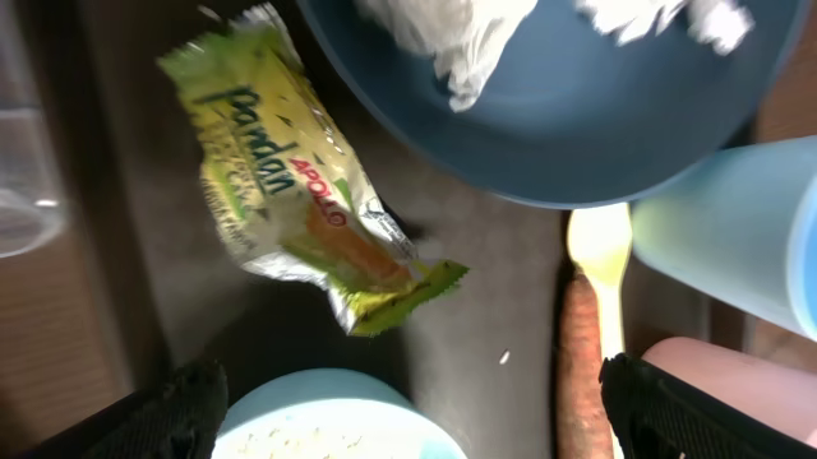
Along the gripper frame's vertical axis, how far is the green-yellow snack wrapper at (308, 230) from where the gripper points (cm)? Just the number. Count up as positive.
0.4

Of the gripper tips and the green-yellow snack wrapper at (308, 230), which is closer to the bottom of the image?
the gripper tips

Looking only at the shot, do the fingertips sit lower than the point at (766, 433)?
nope

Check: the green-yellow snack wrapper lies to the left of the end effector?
yep

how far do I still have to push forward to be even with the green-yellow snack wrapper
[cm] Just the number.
6.9

